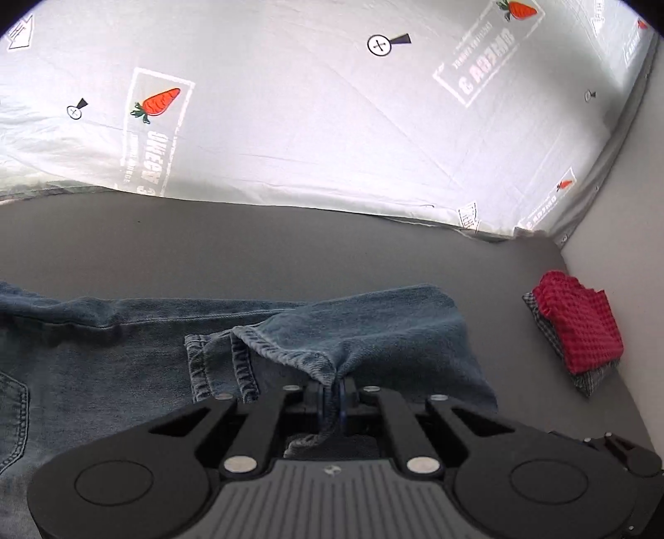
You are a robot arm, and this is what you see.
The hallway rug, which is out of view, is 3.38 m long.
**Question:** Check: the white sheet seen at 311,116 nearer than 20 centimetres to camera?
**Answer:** No

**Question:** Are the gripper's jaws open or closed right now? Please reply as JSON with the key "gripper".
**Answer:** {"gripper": "closed"}

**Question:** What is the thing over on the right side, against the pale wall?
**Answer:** a folded red cloth on a checkered one

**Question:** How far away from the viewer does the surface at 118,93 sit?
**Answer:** 24.0 centimetres

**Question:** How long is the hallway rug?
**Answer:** 3.38 m

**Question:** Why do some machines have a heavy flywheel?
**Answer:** A flywheel stores rotational energy and helps keep the machine's speed steady.

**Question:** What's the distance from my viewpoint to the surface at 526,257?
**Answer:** 63.3 centimetres

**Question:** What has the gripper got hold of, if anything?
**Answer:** blue denim fabric

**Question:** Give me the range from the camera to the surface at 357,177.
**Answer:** 43.9 centimetres

